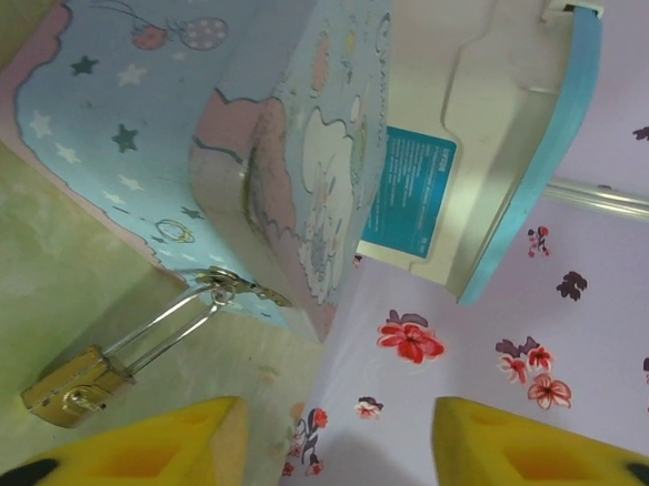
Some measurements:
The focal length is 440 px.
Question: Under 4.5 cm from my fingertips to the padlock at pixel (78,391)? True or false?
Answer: False

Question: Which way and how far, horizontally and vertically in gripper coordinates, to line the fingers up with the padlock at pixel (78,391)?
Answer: 8.7 cm left; 3.8 cm down

